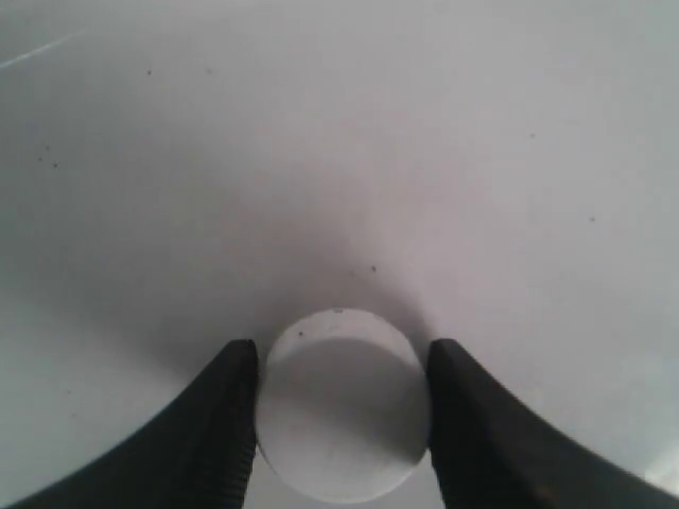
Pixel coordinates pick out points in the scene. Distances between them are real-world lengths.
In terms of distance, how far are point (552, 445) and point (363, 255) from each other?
68mm

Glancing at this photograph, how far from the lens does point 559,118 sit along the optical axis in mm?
129

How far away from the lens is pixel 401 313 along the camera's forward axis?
13.5 cm

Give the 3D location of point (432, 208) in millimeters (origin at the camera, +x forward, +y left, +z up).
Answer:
(132, -24, 7)

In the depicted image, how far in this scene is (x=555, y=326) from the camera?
13.4cm

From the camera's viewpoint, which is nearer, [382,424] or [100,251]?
[382,424]

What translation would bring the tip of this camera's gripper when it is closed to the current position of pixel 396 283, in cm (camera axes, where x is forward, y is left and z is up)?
(1.4, -1.3, 2.1)

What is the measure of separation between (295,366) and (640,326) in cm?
9.0

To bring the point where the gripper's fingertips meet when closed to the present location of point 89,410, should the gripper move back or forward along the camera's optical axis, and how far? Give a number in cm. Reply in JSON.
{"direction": "forward", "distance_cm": 2.0}

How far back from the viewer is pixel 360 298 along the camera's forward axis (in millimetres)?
135

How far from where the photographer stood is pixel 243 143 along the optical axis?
0.131 meters

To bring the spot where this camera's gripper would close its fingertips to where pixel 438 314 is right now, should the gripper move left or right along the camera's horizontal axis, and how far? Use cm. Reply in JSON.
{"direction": "right", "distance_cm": 2.4}

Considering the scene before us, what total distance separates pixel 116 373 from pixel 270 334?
4.2 centimetres

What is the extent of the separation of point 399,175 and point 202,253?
0.178ft

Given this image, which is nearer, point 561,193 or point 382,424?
point 382,424

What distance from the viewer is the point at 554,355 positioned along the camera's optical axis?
0.444 feet

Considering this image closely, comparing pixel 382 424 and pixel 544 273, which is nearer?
pixel 382 424

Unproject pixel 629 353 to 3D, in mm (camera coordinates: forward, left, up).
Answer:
(135, -74, -30)

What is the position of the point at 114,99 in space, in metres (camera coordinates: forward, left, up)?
(0.131, 0.056, 0.034)

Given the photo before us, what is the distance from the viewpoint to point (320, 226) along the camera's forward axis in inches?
5.24

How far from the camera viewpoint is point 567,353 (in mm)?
135

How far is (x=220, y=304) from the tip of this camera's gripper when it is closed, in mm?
39

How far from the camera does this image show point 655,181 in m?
0.130

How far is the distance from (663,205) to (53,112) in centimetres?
15.3

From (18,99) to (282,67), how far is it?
0.066 meters
